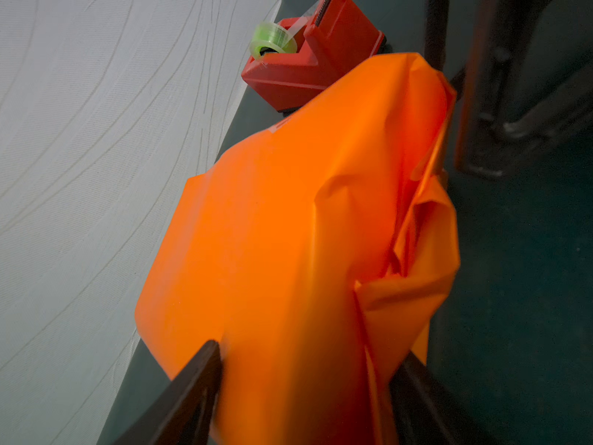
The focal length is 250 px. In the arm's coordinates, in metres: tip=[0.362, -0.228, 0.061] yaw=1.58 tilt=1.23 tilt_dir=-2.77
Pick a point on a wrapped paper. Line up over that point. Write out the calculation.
Wrapped paper: pixel (278, 231)
Going straight down, the gripper lands at: (298, 359)
Offset right in the image ~ 0.015 m, after correcting for the viewing angle (in raw pixels, the point is left of the landing spot)
Offset up in the image ~ 0.035 m
Image right, in the arm's axes = (cos(yaw), sin(yaw)) = (cos(1.58), sin(1.58)) = (-0.009, 1.000)
Image up, in the arm's axes = (-sin(yaw), cos(yaw)) = (-1.000, -0.009)
Move = offset right * image right + offset up * image up = 0.015 * (-0.009, 1.000) + 0.035 * (-1.000, -0.009) = (-0.035, 0.015) m
New position = tip + move = (0.362, -0.228) + (-0.035, 0.015) = (0.327, -0.213) m
Length of the move = sqrt((-0.035)**2 + 0.015**2) = 0.038 m
Lined up already (within 0.02 m)? 0.038 >= 0.02, so no
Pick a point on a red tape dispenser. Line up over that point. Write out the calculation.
Red tape dispenser: pixel (312, 65)
Going straight down, the gripper lands at: (298, 359)
Offset right in the image ~ 0.009 m
Offset up in the image ~ 0.213 m
Image right, in the arm's axes = (cos(yaw), sin(yaw)) = (cos(1.58), sin(1.58)) = (-0.009, 1.000)
Image up, in the arm's axes = (-sin(yaw), cos(yaw)) = (-1.000, -0.009)
Move = offset right * image right + offset up * image up = 0.009 * (-0.009, 1.000) + 0.213 * (-1.000, -0.009) = (-0.213, 0.007) m
New position = tip + move = (0.362, -0.228) + (-0.213, 0.007) = (0.149, -0.221) m
Length of the move = sqrt((-0.213)**2 + 0.007**2) = 0.213 m
Lined up already (within 0.02 m)? 0.213 >= 0.02, so no
